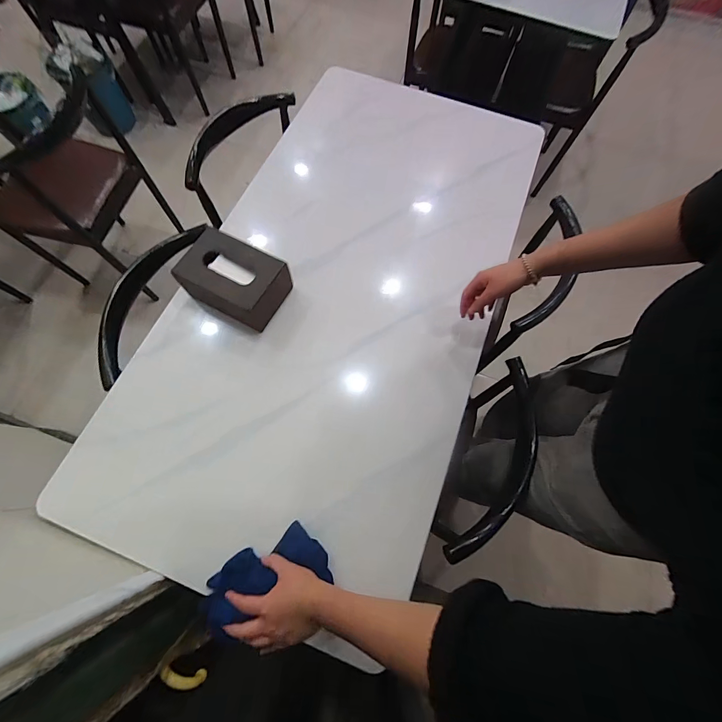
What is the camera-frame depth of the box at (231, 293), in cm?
62.4
